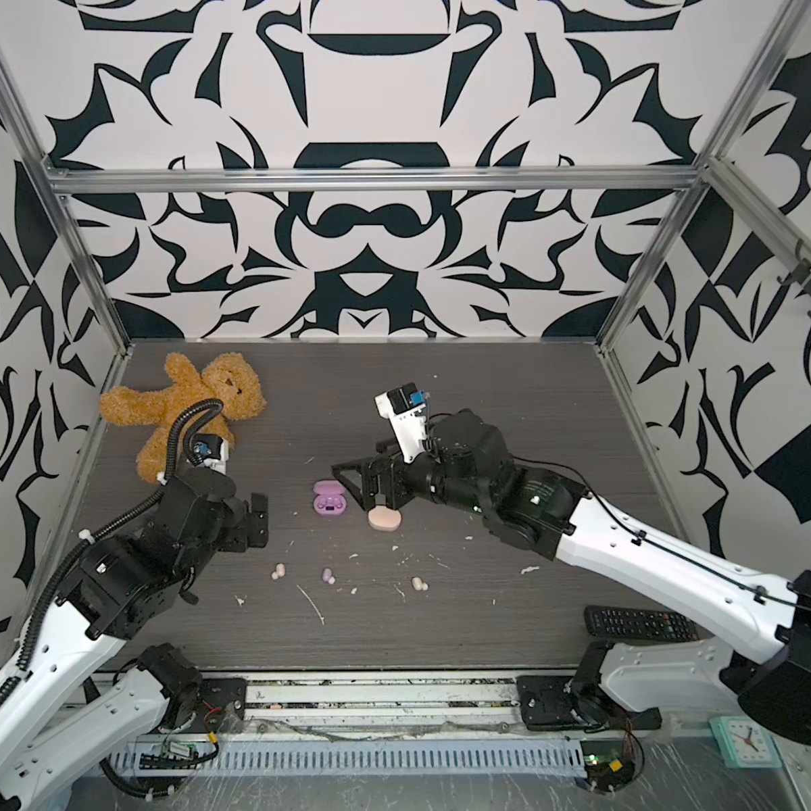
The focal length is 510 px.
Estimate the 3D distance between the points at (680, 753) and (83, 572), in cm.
82.8
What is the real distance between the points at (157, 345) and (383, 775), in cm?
98.9
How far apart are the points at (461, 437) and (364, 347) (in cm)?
76.6
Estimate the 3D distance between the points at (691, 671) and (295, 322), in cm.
98.3
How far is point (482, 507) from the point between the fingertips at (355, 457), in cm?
21.6
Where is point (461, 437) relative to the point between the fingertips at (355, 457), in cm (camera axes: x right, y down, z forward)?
10.5, -4.3, -18.5
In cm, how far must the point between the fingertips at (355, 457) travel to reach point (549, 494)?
27.0
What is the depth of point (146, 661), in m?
0.657
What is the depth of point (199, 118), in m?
0.880
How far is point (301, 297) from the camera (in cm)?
119.5
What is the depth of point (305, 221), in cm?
104.7
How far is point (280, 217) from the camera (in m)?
1.040
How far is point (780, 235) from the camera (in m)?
0.761
